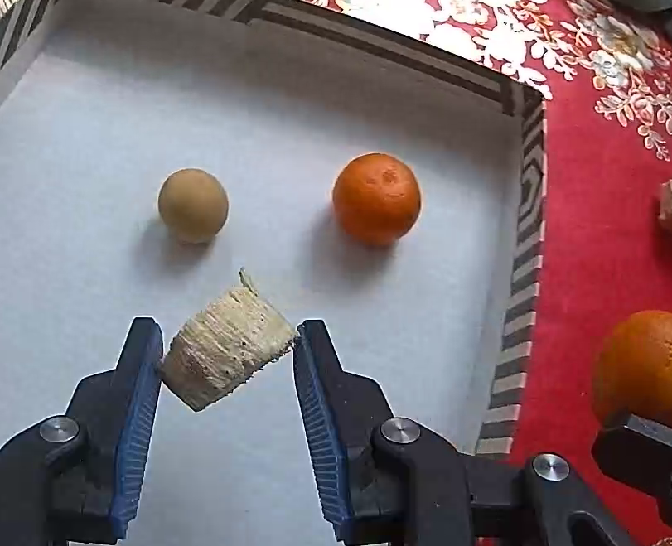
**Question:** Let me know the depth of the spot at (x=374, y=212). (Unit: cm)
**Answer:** 17.2 centimeters

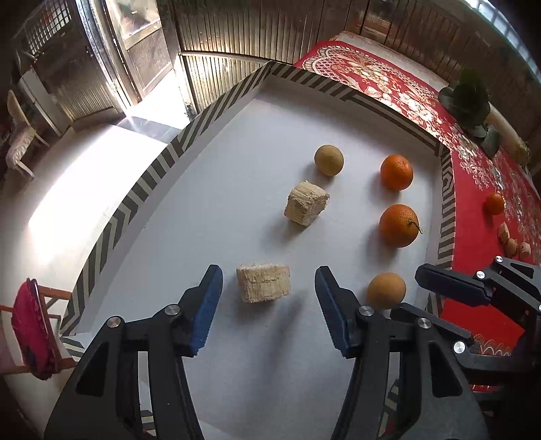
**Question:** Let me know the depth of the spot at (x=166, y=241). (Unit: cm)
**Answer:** 14.2 centimeters

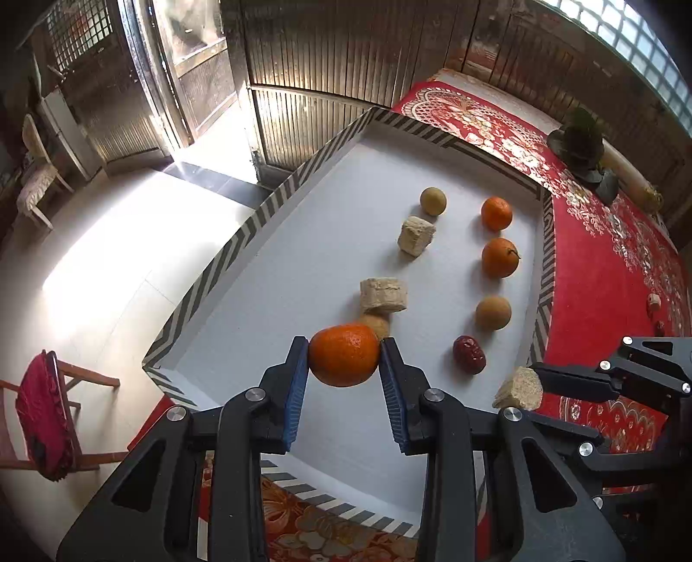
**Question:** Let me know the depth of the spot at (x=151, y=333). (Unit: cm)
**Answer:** 93.8 centimeters

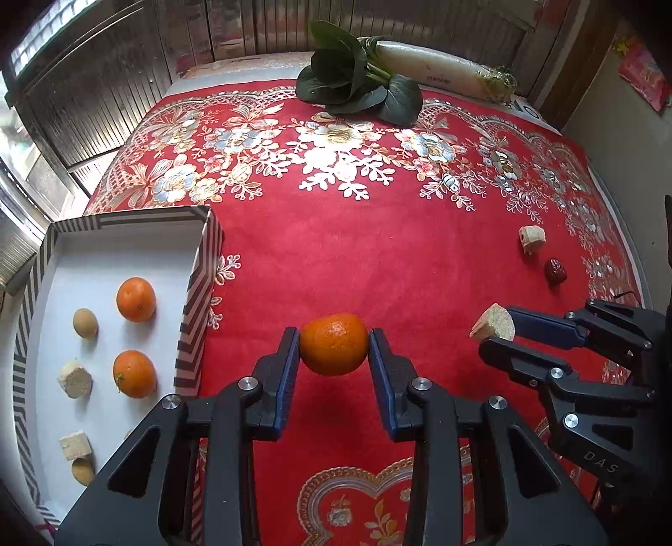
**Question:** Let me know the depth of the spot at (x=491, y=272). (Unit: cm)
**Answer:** 19.2 centimeters

